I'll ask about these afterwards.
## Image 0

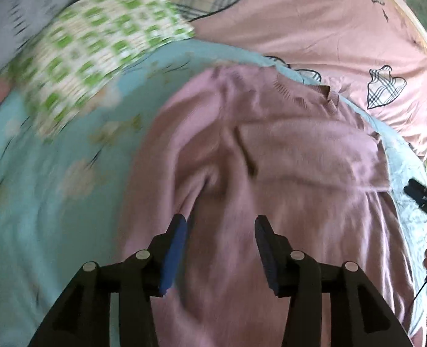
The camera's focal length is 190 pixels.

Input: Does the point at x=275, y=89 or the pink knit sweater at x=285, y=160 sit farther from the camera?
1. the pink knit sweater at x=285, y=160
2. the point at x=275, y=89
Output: 2
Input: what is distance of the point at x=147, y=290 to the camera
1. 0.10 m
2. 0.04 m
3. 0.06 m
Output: 3
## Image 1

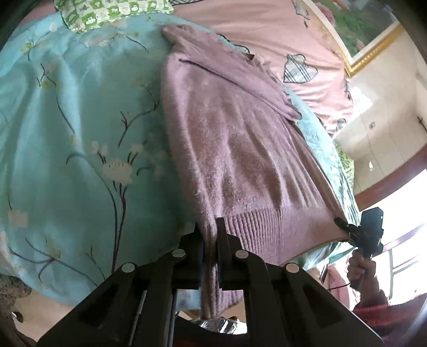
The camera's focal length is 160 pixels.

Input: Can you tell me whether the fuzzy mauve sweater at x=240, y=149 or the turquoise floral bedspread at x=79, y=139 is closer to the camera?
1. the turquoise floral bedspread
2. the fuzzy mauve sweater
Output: 1
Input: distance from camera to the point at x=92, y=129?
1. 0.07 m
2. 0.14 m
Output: 2
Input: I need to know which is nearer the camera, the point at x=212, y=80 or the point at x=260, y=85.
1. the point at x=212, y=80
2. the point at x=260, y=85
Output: 1
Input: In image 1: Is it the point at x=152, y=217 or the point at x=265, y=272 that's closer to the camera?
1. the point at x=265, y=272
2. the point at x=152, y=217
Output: 1
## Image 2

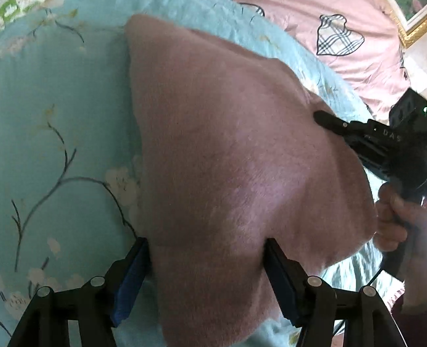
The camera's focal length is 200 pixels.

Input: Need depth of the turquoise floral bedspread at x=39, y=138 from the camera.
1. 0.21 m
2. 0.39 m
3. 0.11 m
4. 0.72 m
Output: 3
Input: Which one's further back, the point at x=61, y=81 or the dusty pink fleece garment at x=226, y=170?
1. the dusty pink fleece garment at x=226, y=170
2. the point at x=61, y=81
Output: 2
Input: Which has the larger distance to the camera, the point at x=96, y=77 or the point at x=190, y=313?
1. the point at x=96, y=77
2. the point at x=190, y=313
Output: 1
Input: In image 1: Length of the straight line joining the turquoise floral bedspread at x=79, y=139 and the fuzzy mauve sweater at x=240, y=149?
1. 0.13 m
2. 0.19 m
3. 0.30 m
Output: 2
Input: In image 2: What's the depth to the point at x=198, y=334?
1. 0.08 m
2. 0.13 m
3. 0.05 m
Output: 1
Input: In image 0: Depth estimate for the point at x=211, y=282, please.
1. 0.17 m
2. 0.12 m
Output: 1
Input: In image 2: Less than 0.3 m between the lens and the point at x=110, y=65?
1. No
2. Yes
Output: 2
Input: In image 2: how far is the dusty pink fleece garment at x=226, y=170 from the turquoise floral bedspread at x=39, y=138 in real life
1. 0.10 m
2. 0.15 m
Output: 2
